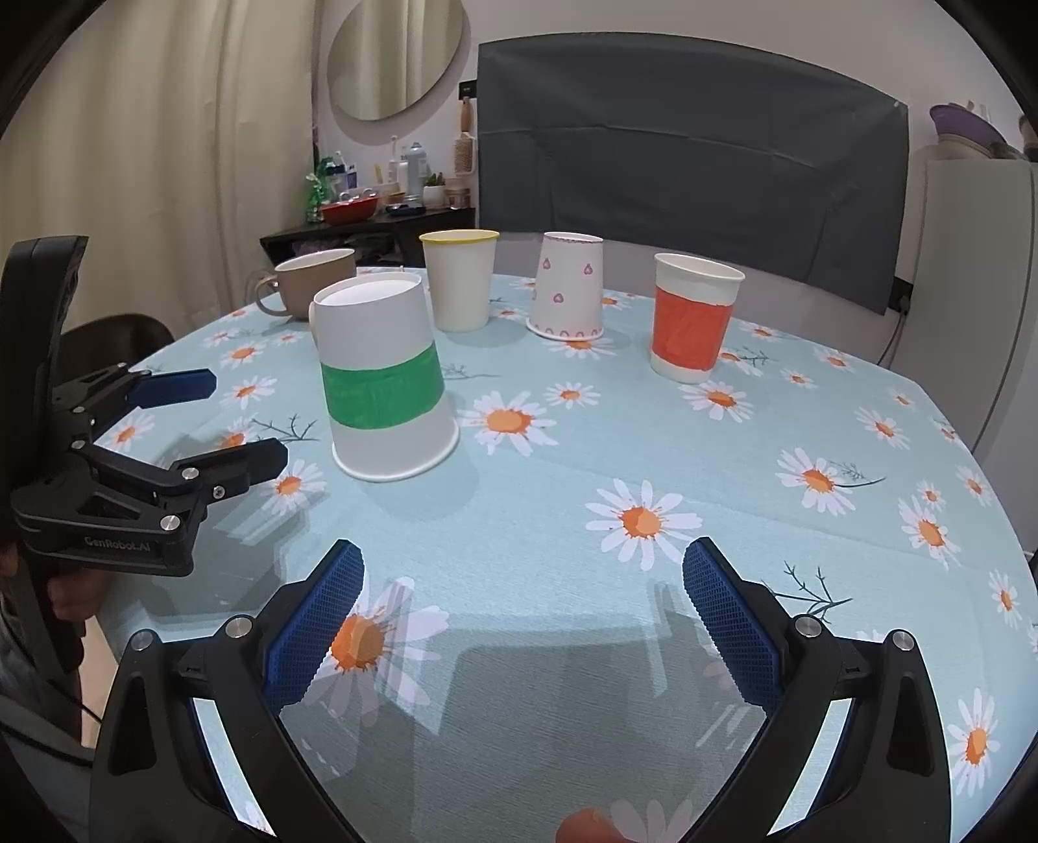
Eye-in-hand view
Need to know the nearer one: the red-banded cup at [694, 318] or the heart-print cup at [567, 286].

The red-banded cup.

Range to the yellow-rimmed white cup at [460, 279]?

33.0 cm.

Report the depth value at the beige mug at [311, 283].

37.0 cm.

